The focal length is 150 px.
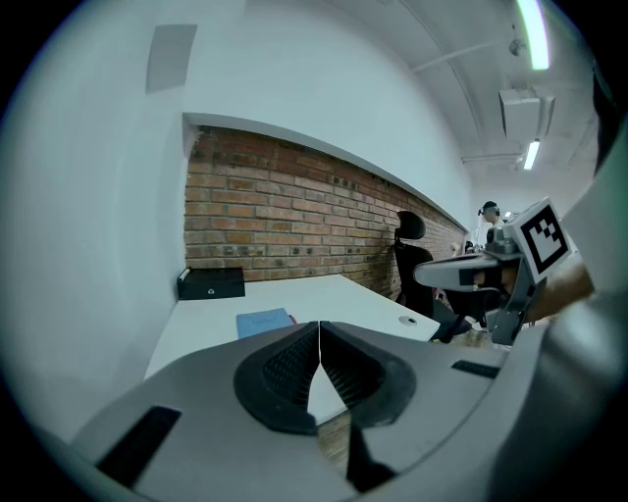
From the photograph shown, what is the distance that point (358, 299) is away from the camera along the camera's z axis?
595 mm

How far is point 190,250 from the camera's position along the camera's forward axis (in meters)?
0.513

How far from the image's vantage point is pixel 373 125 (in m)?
0.692

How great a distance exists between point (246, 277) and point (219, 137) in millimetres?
646

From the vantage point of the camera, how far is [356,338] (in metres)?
0.076

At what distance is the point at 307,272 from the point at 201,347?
60.4 cm

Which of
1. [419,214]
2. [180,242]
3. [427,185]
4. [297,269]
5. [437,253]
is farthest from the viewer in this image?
[437,253]

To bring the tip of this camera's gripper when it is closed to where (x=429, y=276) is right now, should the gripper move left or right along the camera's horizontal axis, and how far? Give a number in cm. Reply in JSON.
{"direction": "right", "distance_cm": 13.1}

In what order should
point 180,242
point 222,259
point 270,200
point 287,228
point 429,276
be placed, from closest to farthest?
point 429,276
point 180,242
point 222,259
point 270,200
point 287,228

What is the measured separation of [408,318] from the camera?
0.462 metres

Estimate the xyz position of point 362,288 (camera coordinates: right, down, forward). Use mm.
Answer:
(233, 197, 709)

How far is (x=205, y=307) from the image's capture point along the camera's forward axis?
0.405m

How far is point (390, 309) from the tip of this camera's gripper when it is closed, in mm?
531

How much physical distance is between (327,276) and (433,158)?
162.0 cm

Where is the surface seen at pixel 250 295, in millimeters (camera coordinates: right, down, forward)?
(-253, 180, 536)

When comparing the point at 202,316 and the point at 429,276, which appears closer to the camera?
the point at 429,276

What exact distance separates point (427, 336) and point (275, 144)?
97.4 centimetres

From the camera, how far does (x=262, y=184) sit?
62.1cm

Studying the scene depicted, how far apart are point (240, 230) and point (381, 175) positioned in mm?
912

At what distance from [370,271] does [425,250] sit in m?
0.441

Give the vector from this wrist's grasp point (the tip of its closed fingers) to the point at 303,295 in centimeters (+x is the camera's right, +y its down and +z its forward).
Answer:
(-5.7, 13.6, 48.0)

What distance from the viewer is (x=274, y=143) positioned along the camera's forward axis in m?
0.606

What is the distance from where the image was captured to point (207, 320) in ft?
1.146

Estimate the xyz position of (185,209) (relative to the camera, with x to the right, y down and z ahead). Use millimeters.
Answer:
(-527, -163, 479)

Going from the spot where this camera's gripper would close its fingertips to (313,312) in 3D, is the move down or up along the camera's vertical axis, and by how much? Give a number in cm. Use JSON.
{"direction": "down", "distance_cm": 15.9}

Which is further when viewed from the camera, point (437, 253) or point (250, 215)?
point (437, 253)
